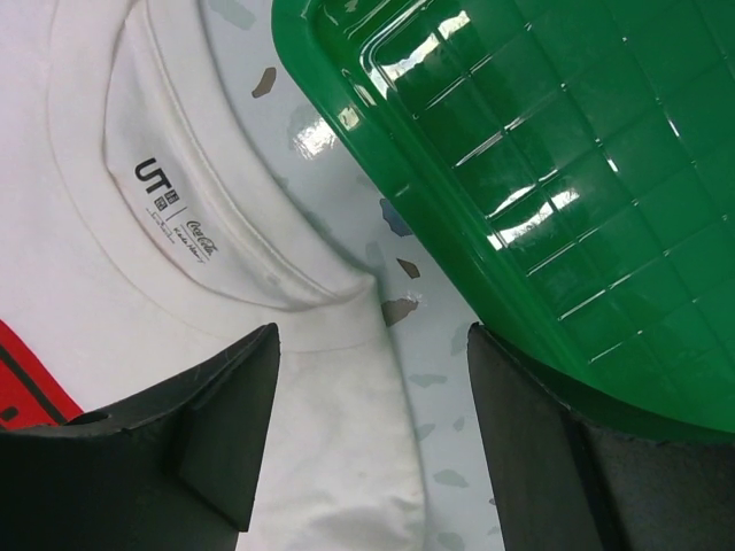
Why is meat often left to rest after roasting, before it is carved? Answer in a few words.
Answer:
So it keeps more of its juices.
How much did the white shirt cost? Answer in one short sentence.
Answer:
I can't tell the shirt's price from the photo.
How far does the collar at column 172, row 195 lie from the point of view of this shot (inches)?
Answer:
7.9 inches.
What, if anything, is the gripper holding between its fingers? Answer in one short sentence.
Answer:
The gripper is open and isn't holding anything between its fingers.
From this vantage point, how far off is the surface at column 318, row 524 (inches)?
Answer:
10.2 inches.
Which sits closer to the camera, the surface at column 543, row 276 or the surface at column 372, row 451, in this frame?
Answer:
The surface at column 543, row 276.
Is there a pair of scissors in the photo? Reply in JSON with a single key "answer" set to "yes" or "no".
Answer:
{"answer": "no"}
